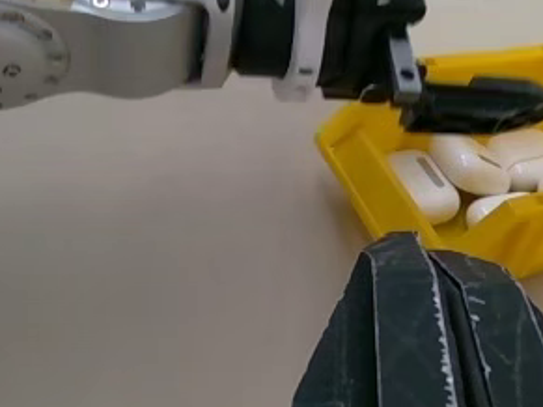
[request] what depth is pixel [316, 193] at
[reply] 0.406 meters.
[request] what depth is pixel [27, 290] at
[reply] 0.339 meters.
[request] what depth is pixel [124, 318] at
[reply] 0.335 meters.
